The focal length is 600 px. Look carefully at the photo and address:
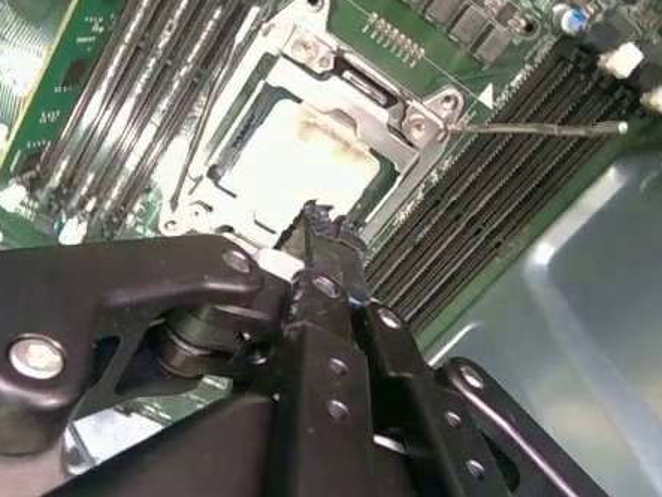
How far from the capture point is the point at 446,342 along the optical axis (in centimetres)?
25.0

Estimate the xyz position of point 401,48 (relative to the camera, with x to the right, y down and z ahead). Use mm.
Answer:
(22, -65, 198)

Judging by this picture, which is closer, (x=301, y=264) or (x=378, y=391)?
(x=378, y=391)

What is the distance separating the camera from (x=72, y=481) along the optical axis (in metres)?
0.060

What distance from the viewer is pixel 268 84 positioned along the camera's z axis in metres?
0.196

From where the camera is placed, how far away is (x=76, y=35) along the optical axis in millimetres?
166

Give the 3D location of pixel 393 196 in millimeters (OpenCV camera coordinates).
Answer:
(22, -19, 220)

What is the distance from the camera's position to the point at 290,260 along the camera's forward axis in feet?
0.443

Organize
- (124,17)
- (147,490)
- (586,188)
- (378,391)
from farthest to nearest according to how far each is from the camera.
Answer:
1. (586,188)
2. (124,17)
3. (378,391)
4. (147,490)

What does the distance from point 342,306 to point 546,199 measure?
0.129m

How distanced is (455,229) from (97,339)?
0.167 meters

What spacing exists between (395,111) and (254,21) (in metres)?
0.055

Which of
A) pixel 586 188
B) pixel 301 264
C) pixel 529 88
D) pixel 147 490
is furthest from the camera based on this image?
pixel 586 188

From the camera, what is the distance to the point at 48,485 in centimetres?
6.3

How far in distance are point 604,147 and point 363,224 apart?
0.088 meters

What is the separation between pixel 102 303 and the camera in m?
0.081

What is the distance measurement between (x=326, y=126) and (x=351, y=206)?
0.032 m

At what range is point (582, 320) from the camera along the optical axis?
0.199 meters

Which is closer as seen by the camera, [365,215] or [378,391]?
[378,391]

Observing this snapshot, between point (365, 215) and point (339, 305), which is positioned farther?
point (365, 215)

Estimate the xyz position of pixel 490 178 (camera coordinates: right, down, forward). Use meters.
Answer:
(0.057, -0.025, 0.220)

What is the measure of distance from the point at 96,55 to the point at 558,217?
6.82 inches

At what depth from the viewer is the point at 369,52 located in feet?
0.649
